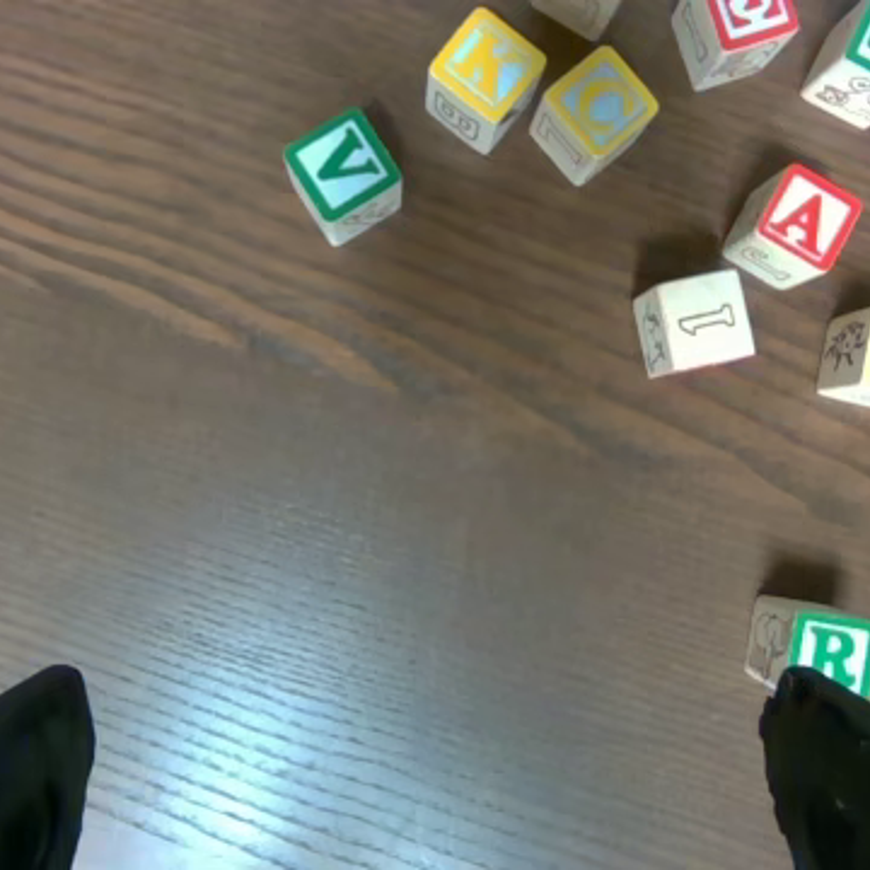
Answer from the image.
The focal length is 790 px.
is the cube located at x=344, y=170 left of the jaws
yes

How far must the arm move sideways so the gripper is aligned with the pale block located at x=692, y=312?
9.2 centimeters to the right

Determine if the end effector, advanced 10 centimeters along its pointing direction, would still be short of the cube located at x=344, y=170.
yes

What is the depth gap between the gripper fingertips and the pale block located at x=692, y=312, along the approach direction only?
18.5 centimeters

